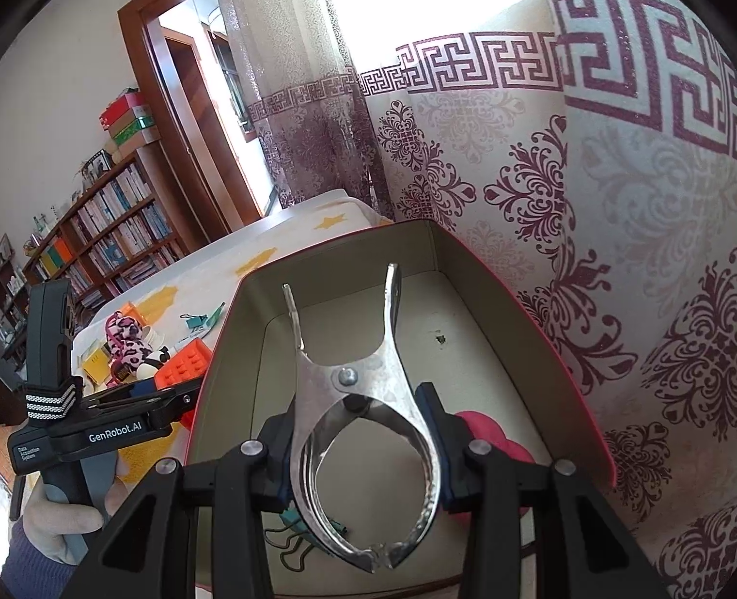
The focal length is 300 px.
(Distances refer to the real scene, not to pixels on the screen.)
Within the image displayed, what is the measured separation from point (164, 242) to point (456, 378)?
1659mm

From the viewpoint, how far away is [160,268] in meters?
1.410

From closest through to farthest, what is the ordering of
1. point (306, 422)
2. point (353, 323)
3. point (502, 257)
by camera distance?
point (306, 422), point (353, 323), point (502, 257)

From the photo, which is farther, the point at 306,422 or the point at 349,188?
the point at 349,188

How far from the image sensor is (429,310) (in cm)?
23.3

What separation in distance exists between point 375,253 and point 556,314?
172 mm

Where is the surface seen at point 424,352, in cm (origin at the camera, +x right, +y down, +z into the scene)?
(3.9, 3.6, 20.1)

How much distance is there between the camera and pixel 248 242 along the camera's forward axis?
19.59 inches

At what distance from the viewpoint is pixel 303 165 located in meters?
0.585

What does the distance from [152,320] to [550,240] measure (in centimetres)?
54.5

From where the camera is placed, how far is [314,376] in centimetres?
9.4

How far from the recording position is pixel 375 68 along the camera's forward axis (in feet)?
1.325

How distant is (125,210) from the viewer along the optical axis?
3.803 feet

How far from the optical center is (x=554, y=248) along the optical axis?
23.2 cm

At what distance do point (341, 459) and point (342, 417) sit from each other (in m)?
0.087

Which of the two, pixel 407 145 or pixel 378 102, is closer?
pixel 378 102

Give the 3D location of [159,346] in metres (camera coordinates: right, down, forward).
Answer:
(-0.276, 0.058, 0.319)

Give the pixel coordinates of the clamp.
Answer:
(366, 420)
